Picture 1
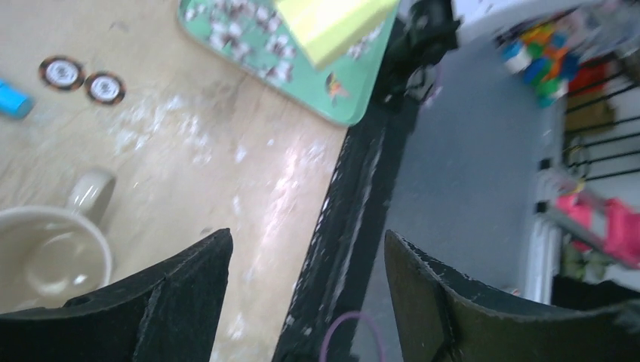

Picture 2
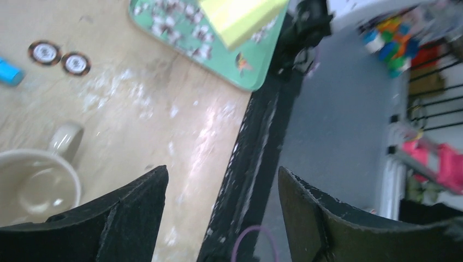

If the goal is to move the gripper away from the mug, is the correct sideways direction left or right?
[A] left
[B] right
B
